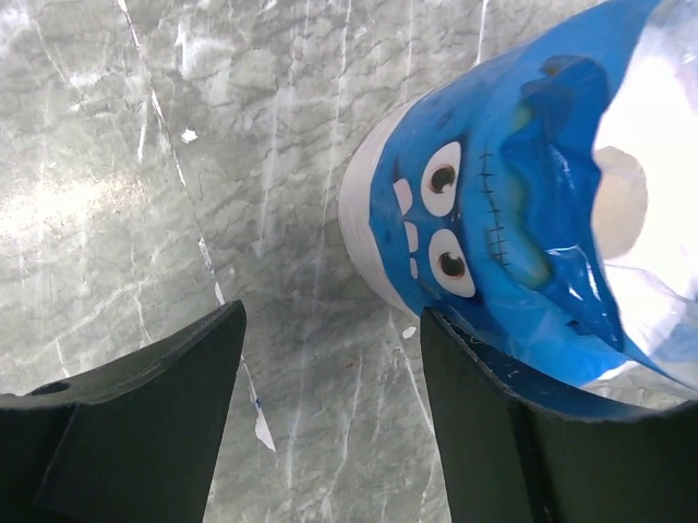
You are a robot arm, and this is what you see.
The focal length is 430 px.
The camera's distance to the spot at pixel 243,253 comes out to 19.4cm.
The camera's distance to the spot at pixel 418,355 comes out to 22.9cm.
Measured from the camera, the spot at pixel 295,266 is 20.2cm away.
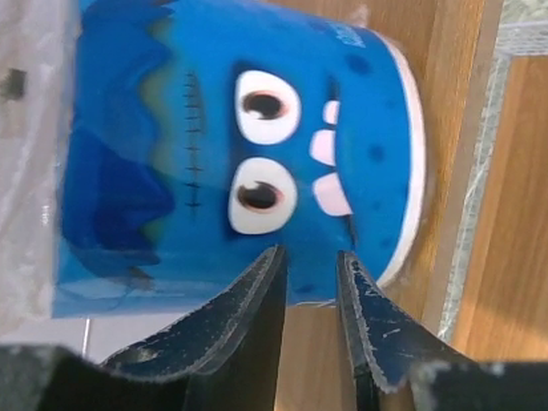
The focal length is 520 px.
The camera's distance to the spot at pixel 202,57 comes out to 13.8cm.
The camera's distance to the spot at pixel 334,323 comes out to 21.6cm.
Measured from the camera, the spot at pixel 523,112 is 41.2cm away.
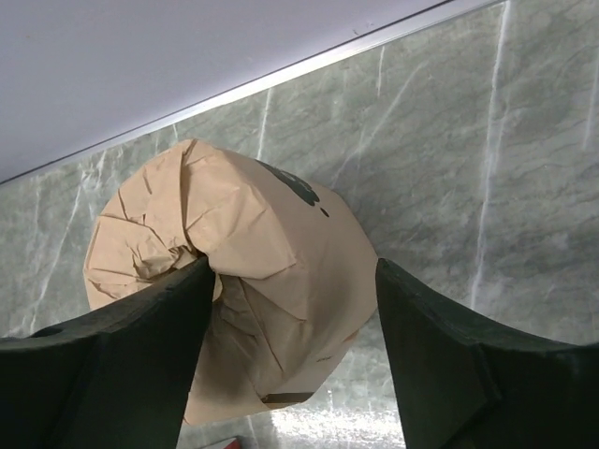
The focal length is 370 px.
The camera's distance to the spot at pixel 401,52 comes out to 21.9cm.
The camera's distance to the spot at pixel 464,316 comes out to 8.6cm.
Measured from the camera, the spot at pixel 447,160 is 20.5cm away.
